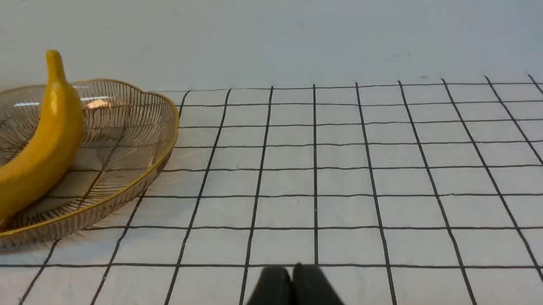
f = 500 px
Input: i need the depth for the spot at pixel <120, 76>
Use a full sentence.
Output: As far as I can tell, the spot at pixel <120, 76> is 0.591 m from the camera.
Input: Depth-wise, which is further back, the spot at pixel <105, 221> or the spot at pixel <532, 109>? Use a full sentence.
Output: Comparing the spot at pixel <105, 221> with the spot at pixel <532, 109>, the object at greater depth is the spot at pixel <532, 109>.
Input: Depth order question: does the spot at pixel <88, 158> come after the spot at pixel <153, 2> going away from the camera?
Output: Nope
